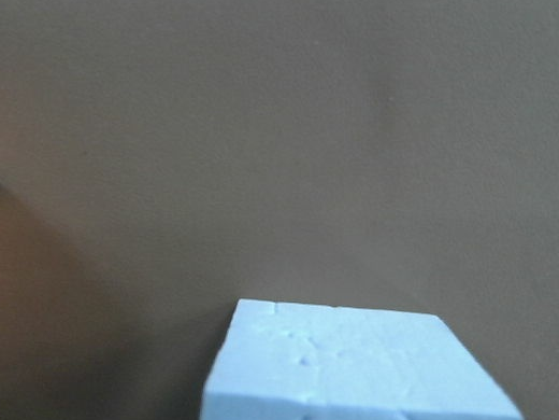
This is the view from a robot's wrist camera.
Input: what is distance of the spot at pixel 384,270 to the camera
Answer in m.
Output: Approx. 0.150 m
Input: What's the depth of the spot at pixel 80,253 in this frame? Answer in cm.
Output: Approx. 15.2 cm
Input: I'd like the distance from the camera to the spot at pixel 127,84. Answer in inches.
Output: Approx. 5.8 in
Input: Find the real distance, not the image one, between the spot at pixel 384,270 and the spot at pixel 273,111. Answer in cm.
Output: Approx. 5.8 cm
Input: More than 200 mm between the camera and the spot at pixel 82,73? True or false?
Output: False
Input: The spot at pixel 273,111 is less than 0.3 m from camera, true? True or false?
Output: True
